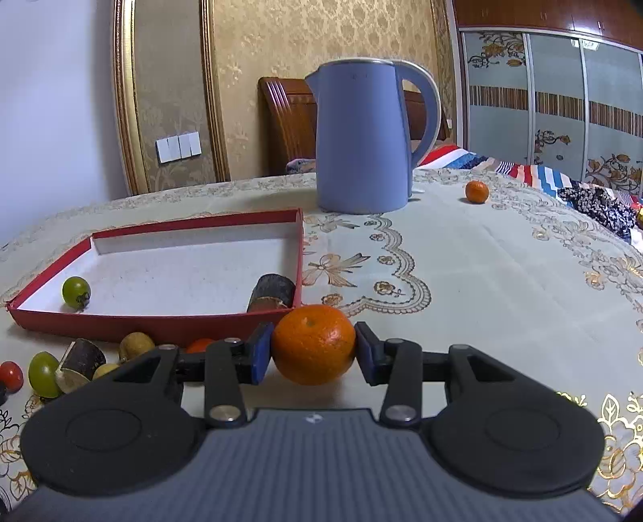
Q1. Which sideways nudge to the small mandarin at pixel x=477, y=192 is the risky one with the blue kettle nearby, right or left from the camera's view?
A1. left

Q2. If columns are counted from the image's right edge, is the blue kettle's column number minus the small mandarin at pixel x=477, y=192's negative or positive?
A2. positive

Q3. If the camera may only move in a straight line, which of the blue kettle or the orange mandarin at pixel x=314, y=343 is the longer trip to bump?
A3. the blue kettle

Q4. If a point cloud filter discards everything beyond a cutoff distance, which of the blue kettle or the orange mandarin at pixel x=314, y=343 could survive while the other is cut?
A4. the orange mandarin

